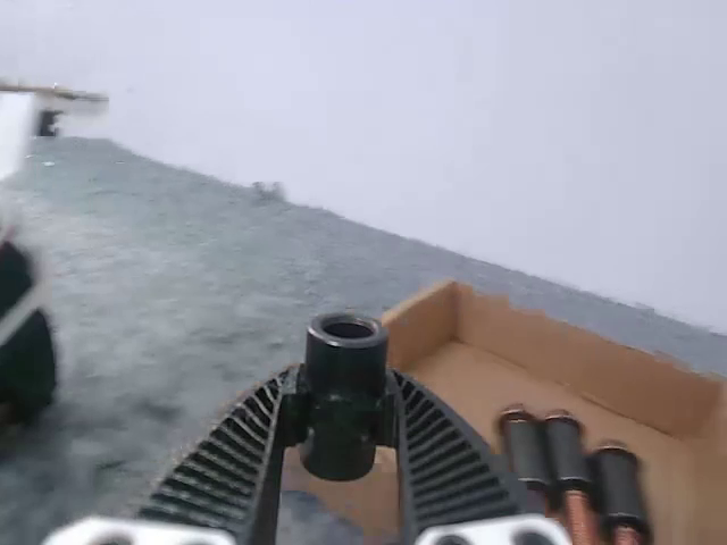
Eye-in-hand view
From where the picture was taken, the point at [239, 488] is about 8.3 cm away.
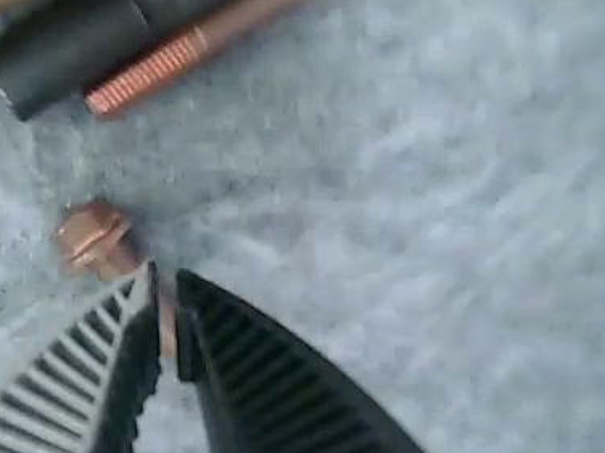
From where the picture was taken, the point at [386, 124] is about 18.3 cm away.
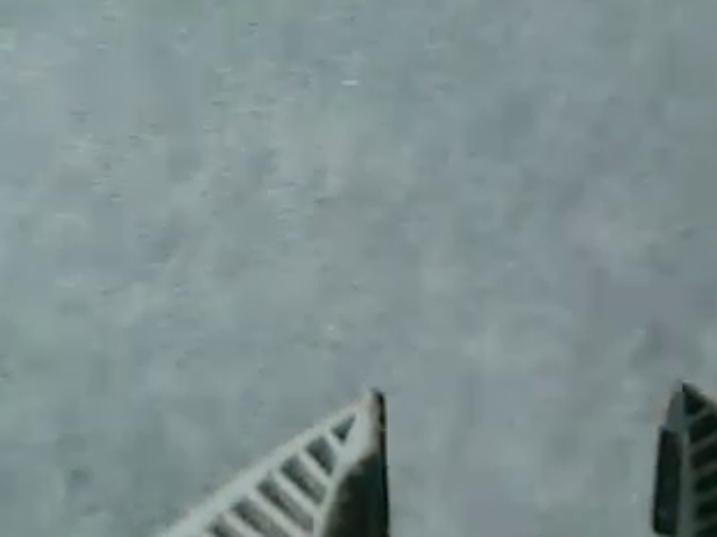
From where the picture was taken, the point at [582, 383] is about 25.1 cm away.
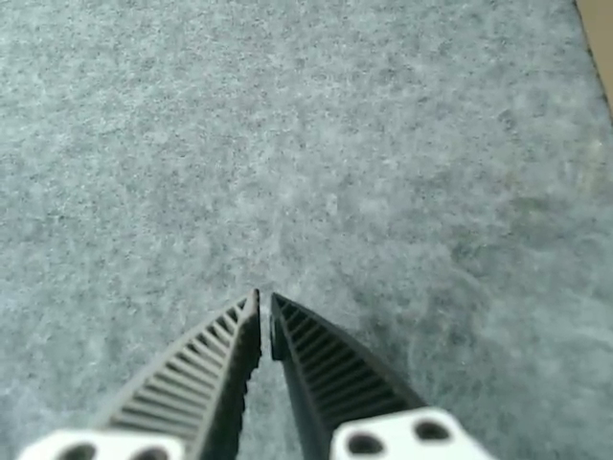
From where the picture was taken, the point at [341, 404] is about 8.4 cm away.
